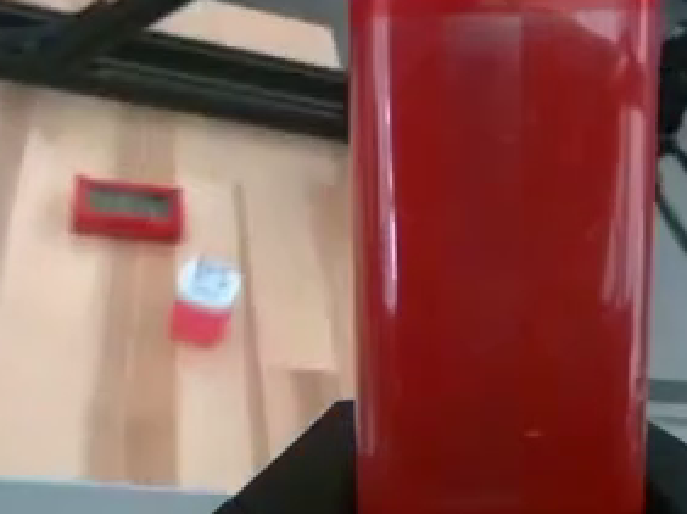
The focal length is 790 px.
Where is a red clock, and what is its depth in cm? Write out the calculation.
Position in the image: (123, 208)
Endpoints: (74, 204), (181, 216)
Size in the image = √((181 − 74)² + (216 − 204)²) = 108 px
Actual size ≈ 5.9 cm
Depth = focal length × actual size ÷ size in the image = 790 × 5.9 ÷ 108 = 43.2 cm
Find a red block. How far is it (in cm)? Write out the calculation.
Position in the image: (503, 98)
Endpoints: (359, 292), (646, 292)
Size in the image = 646 − 359 = 287 px
Actual size ≈ 2.8 cm
Depth = focal length × actual size ÷ size in the image = 790 × 2.8 ÷ 287 = 7.7 cm
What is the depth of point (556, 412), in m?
0.079
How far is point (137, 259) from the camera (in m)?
0.451
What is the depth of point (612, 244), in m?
0.077
